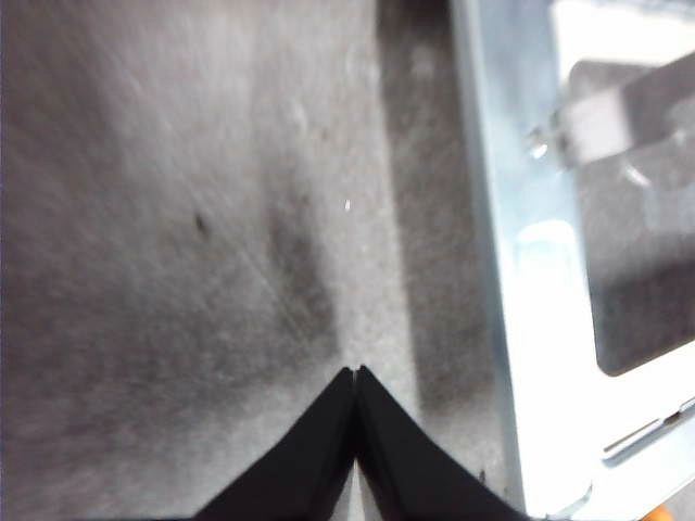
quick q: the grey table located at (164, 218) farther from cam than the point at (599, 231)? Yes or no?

no

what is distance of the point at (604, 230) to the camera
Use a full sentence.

Relative to the camera, the point at (604, 230) sits at a depth of 0.20 metres.

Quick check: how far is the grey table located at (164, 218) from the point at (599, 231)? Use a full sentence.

The vector from the grey table located at (164, 218) to the point at (599, 231) has a length of 0.16 metres.

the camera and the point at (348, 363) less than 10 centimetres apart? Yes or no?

no

